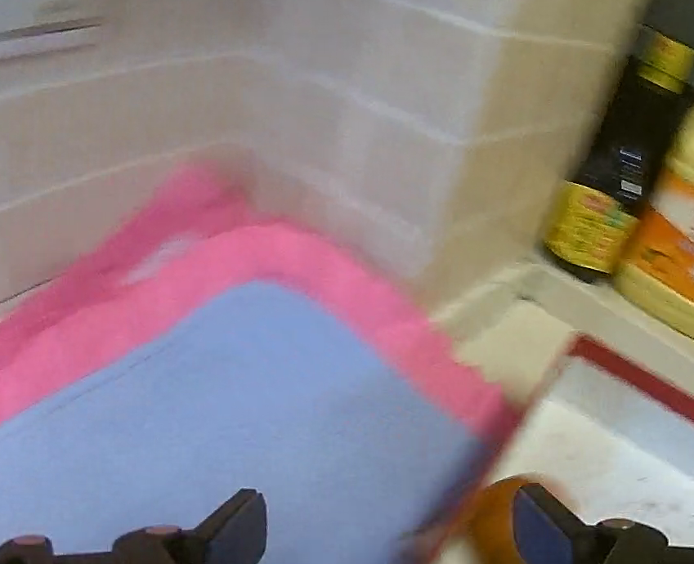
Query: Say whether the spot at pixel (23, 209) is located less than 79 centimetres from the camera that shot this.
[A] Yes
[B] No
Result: [A] Yes
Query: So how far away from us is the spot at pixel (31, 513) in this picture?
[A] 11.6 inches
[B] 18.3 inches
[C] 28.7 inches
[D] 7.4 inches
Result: [A] 11.6 inches
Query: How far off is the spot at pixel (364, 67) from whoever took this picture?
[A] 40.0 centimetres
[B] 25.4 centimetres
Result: [A] 40.0 centimetres
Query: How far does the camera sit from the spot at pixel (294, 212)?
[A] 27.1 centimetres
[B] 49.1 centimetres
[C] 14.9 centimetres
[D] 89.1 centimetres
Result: [B] 49.1 centimetres
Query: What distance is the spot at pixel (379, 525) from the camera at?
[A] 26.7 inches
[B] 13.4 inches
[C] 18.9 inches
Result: [B] 13.4 inches
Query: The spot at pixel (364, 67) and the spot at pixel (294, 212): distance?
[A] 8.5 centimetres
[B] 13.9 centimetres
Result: [B] 13.9 centimetres
